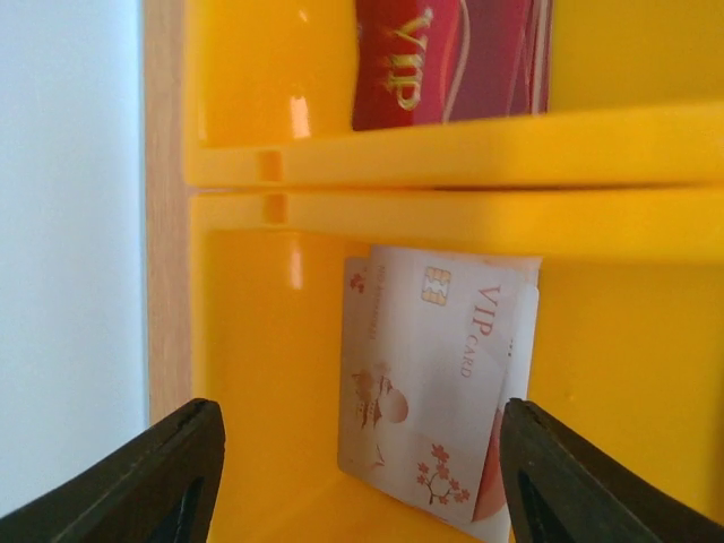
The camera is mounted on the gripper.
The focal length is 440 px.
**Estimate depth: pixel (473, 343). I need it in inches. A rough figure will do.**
5

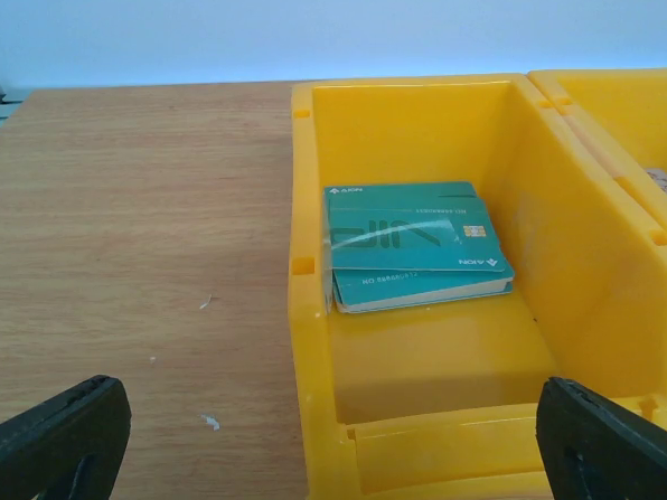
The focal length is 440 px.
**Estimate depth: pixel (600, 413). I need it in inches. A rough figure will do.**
3

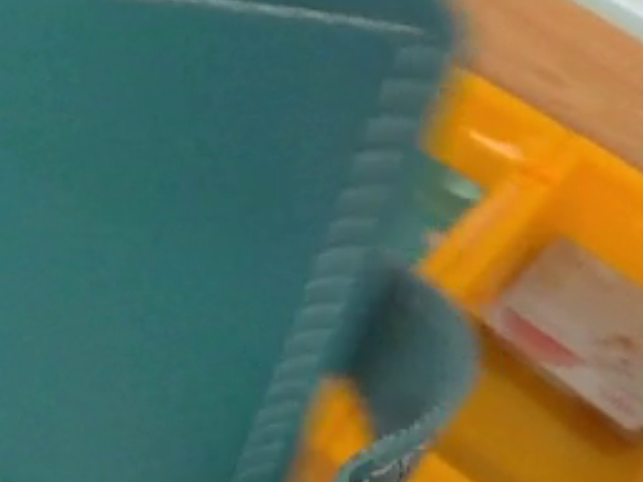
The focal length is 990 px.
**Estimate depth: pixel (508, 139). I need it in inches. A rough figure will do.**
18

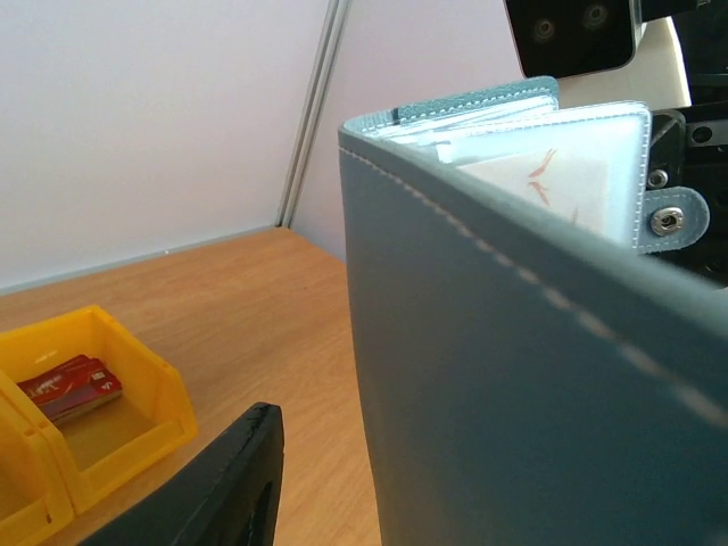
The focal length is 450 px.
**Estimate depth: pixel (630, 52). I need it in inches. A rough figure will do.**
6

